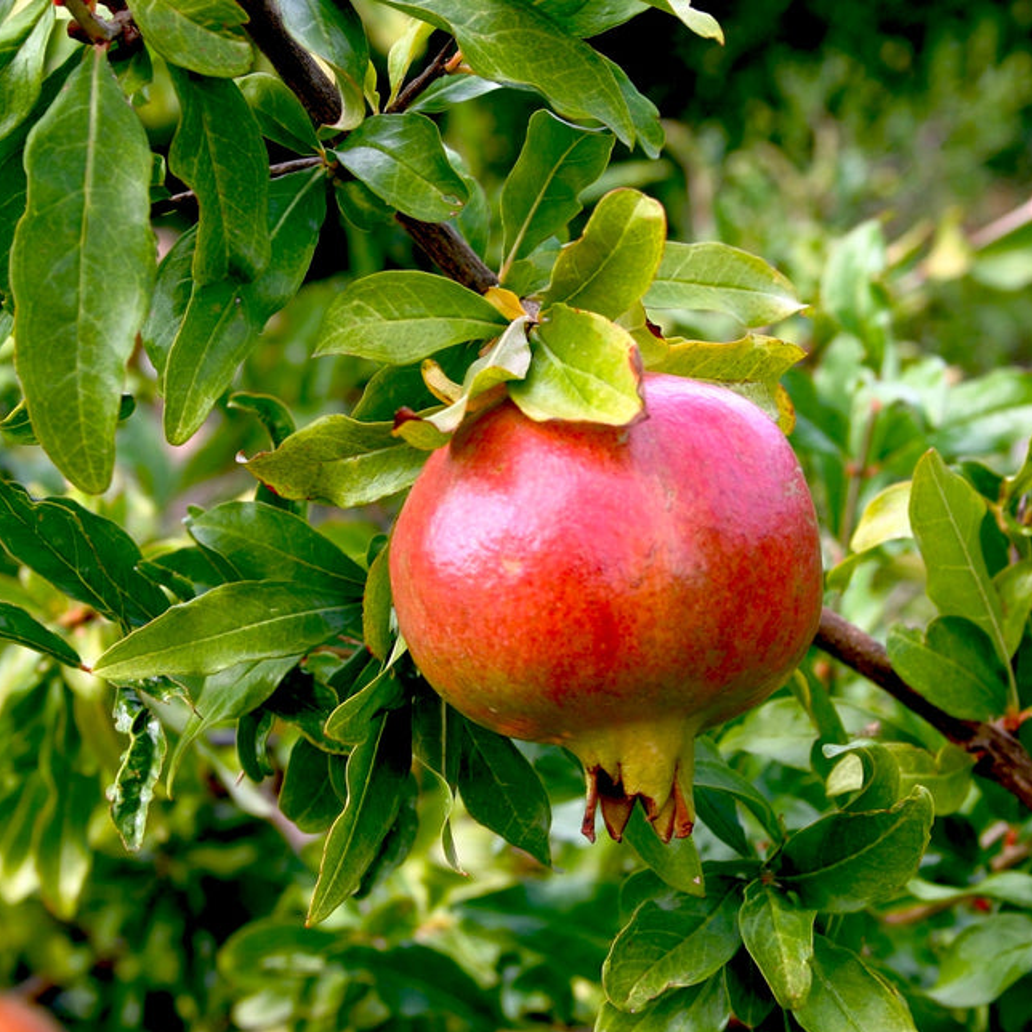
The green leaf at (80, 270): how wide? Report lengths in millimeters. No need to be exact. about 26 millimetres
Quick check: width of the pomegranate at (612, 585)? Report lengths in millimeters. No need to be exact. about 78 millimetres
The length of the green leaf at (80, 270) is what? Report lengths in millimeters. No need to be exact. about 80 millimetres
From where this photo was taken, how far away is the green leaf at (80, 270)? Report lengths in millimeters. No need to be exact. about 329 millimetres
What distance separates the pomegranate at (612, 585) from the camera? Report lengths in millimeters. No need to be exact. about 320 millimetres
